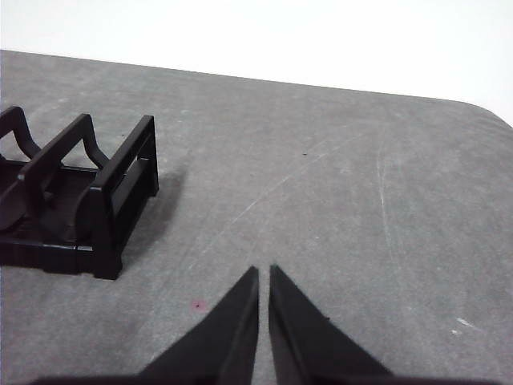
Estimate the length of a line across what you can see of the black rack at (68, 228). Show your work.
Real size ≈ 12.9 cm
Edge pixels: (71, 273), (81, 114)
Size in the image = sqrt((81 - 71)^2 + (273 - 114)^2) = 159 px
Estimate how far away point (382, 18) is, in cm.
63.4
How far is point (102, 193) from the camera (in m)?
0.222
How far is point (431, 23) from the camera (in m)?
0.638
